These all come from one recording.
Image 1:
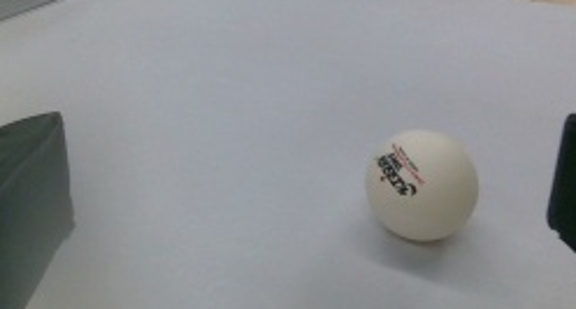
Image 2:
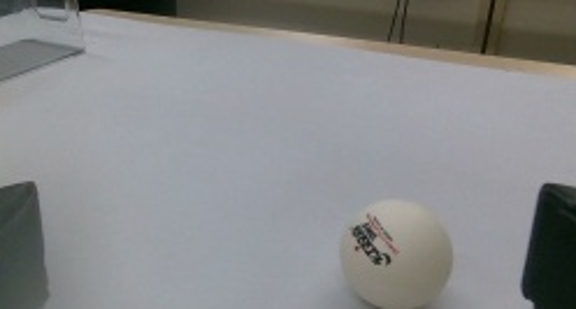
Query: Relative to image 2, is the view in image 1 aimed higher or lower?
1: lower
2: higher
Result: 1
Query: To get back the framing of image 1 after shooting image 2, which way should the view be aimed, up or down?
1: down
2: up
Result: 1
